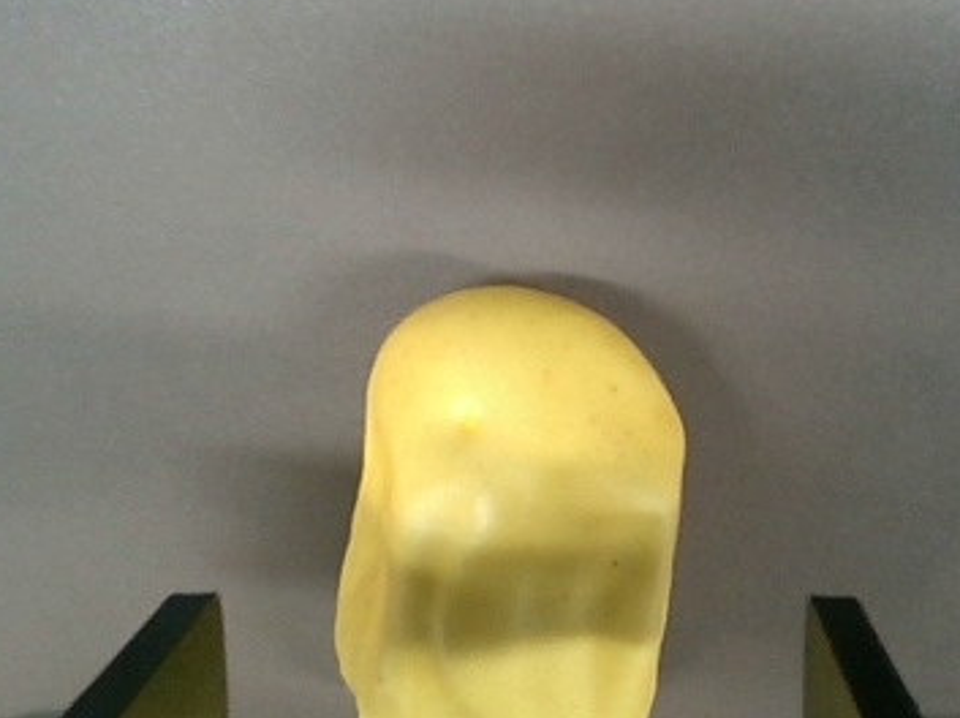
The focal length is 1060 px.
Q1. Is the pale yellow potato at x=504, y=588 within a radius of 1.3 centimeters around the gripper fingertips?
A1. no

